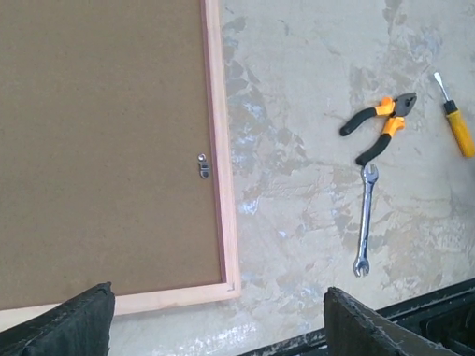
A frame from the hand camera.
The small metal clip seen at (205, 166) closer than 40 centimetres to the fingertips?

Yep

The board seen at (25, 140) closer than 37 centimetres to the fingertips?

Yep

